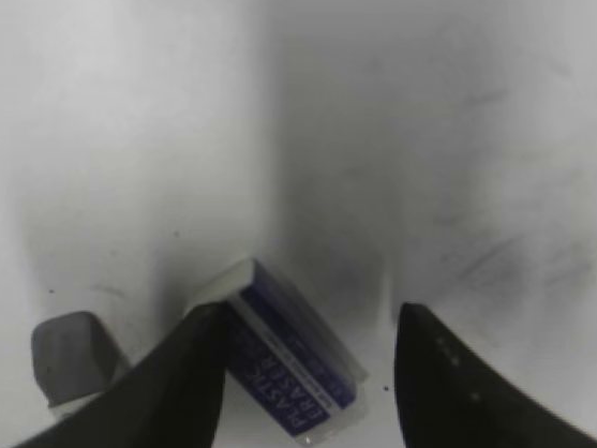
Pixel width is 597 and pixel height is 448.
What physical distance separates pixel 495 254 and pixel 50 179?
0.103 meters

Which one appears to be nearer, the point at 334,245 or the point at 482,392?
the point at 482,392

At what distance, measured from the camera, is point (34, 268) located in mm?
122

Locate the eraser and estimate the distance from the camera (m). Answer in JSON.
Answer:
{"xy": [290, 366], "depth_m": 0.129}

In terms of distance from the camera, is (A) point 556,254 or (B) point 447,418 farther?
(A) point 556,254

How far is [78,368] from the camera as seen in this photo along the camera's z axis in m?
0.127

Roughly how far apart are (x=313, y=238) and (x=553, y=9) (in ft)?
0.224

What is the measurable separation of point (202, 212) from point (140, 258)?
19 mm

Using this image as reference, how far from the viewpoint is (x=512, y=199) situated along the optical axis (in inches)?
4.79

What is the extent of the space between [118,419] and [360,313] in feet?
0.235

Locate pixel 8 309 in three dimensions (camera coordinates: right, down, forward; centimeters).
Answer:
(-6.9, 2.0, 12.6)

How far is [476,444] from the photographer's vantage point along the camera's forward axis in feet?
0.237

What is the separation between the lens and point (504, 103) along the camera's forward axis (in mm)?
111

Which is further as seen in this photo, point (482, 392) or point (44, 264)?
point (44, 264)

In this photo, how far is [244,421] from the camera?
5.83 inches

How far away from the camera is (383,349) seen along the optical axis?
140mm

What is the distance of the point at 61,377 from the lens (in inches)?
5.01

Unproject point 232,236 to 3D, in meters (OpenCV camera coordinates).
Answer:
(-0.015, 0.003, 0.121)
